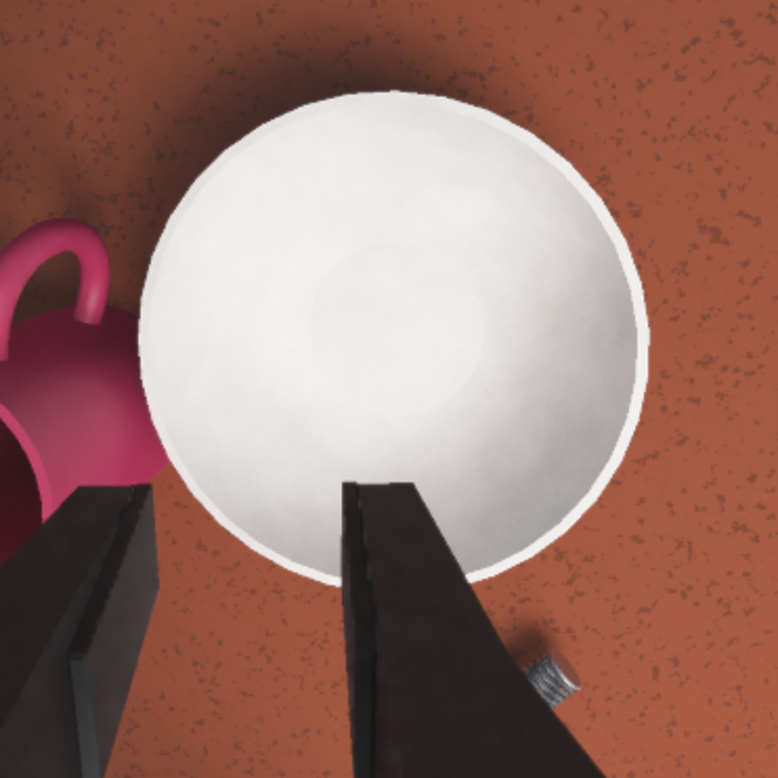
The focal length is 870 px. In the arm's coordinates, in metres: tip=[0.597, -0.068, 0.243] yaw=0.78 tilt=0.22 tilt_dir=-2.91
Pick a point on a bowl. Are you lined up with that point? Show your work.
Bowl: pixel (393, 330)
Where the gripper would land: (391, 309)
Gap right in the image ~ 0.000 m
Gap up in the image ~ -0.007 m
Image right, in the arm's axes = (cos(yaw), sin(yaw)) = (cos(0.78), sin(0.78)) = (0.711, 0.703)
Image up, in the arm's axes = (-sin(yaw), cos(yaw)) = (-0.703, 0.711)
Move = gap right * image right + gap up * image up = 0.000 * (0.711, 0.703) + (-0.007) * (-0.703, 0.711) = (0.005, -0.005) m
Goal = tip + move = (0.597, -0.068) + (0.005, -0.005) = (0.602, -0.073) m
Distance to move = sqrt(0.005**2 + (-0.005)**2) = 0.007 m
Lined up (within 0.02 m)? 0.007 < 0.02, so yes
